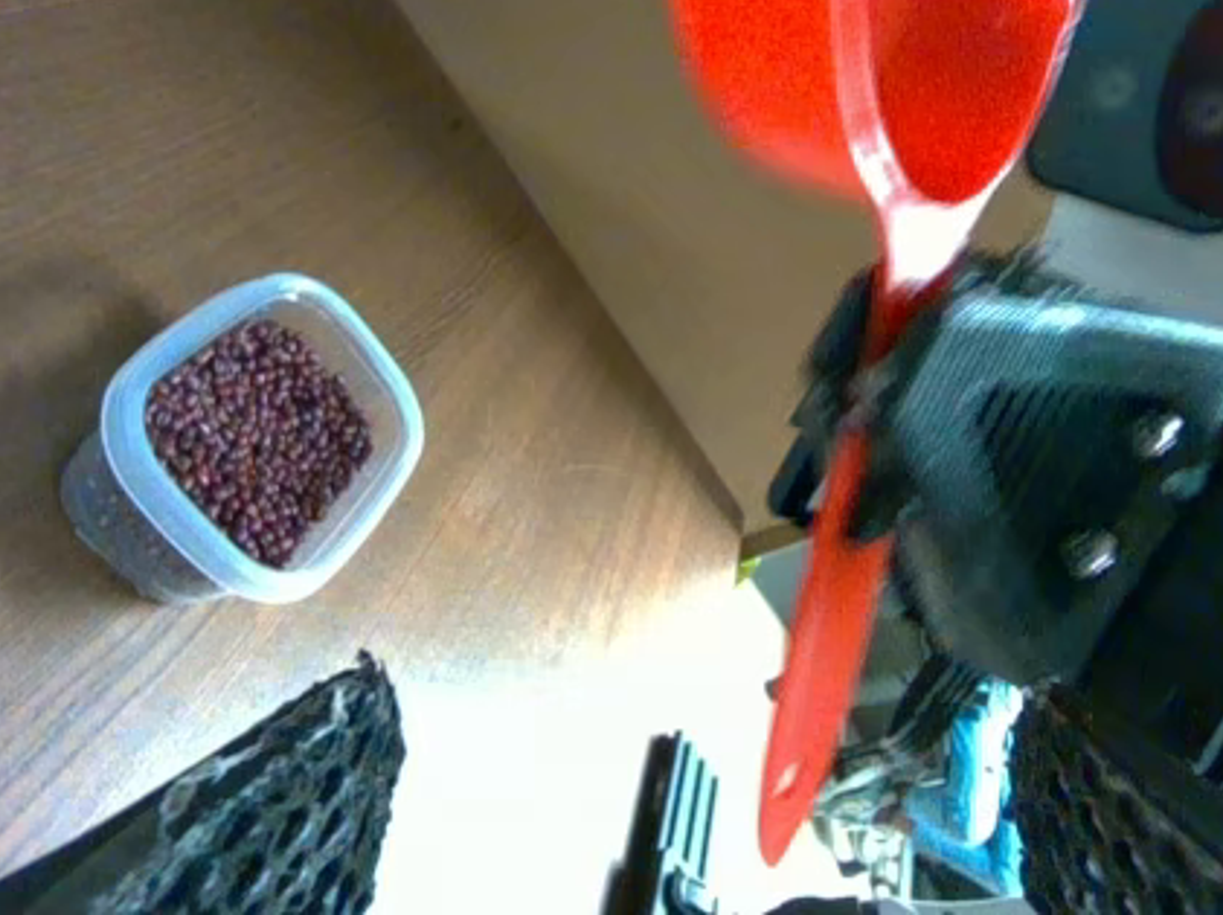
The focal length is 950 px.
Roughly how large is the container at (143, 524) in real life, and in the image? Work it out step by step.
Actual size ≈ 15.8 cm
Edge pixels: (122, 578), (368, 331)
Size in pixels = √((368 - 122)² + (578 - 331)²) = 349 px
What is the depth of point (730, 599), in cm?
90.1
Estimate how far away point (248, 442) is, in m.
0.425
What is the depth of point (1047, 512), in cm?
14.1
